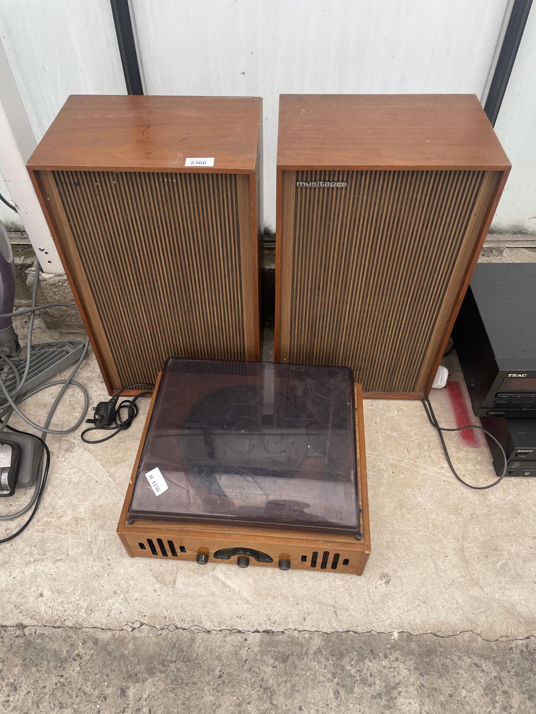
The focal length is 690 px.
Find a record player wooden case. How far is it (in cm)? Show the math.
Position in the image: (248, 536)
Edge pixels: (119, 534), (368, 527)
Size in the image = sqrt((368 - 119)^2 + (534 - 527)^2) = 249 px
Actual size ≈ 36.2 cm
Distance from the camera = focal length * actual size / size in the image = 690 * 36.2 / 249 = 100.3 cm
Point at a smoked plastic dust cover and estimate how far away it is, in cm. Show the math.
Position in the image: (251, 446)
Edge pixels: (144, 446), (354, 447)
Size in the image = sqrt((354 - 144)^2 + (447 - 446)^2) = 210 px
Actual size ≈ 31.7 cm
Distance from the camera = focal length * actual size / size in the image = 690 * 31.7 / 210 = 104.2 cm
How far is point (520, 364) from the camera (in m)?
1.069
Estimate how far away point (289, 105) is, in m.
1.056
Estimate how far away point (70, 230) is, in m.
1.027
